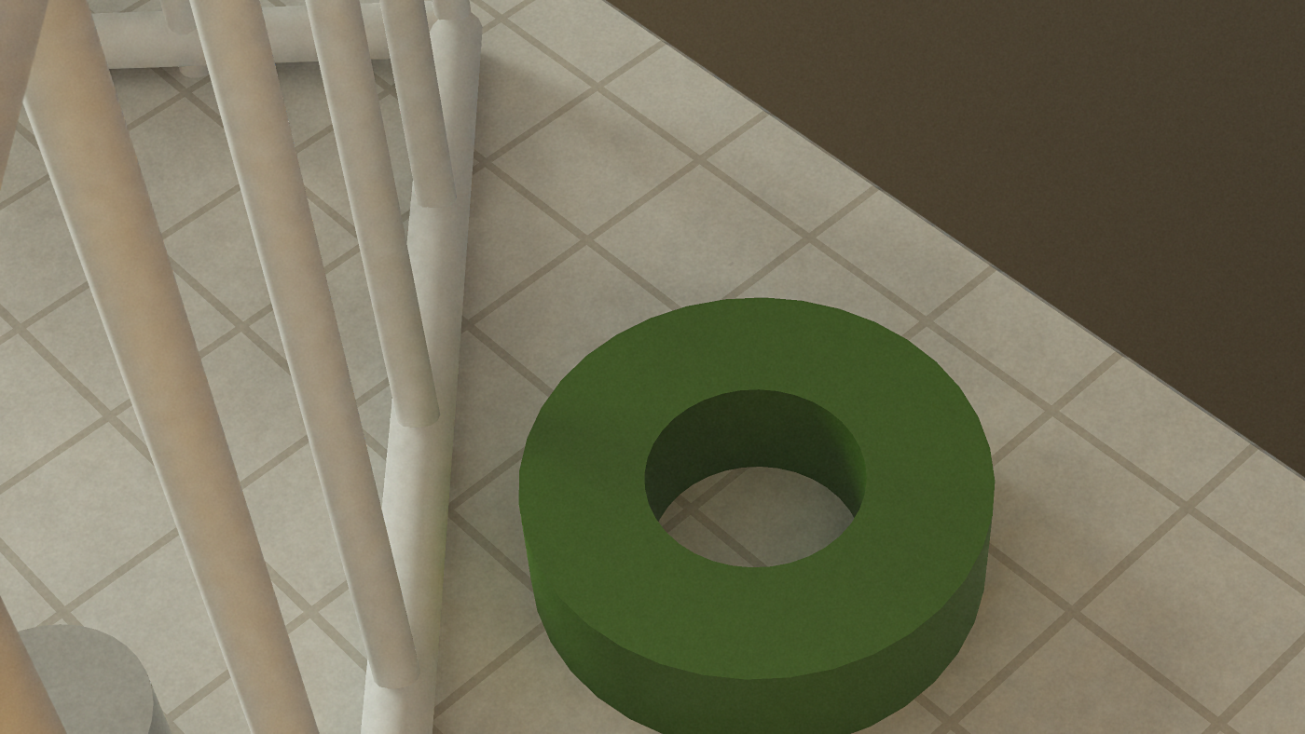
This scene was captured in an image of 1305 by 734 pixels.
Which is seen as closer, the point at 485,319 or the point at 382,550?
the point at 382,550

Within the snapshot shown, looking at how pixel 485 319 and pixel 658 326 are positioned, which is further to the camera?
pixel 485 319

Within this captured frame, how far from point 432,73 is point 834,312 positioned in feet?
0.240

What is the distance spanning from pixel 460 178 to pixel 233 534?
0.178 metres

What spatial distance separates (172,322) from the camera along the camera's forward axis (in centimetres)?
18.6

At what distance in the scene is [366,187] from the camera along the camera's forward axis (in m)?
0.304

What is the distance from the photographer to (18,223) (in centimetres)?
39.2

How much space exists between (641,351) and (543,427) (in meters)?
0.020

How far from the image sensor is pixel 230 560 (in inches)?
8.29

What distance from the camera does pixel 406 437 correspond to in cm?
34.3

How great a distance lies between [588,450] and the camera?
330 millimetres

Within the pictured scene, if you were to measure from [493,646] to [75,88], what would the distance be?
179 millimetres

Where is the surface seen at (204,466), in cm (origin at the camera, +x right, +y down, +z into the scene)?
(-4.0, 0.9, 20.0)

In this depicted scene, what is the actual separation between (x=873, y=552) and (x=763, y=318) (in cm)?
4.6

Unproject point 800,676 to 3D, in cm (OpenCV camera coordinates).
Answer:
(2.0, 4.2, 30.4)

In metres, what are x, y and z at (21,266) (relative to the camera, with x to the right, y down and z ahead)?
(-0.108, -0.017, 0.386)

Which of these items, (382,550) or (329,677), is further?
(329,677)

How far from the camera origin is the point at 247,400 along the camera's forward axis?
1.195 ft

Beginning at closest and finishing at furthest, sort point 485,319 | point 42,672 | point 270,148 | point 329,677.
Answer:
point 270,148
point 42,672
point 329,677
point 485,319

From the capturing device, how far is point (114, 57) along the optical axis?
408 millimetres

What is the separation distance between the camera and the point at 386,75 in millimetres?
412

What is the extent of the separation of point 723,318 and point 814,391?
0.78 inches

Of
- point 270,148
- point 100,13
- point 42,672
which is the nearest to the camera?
point 270,148
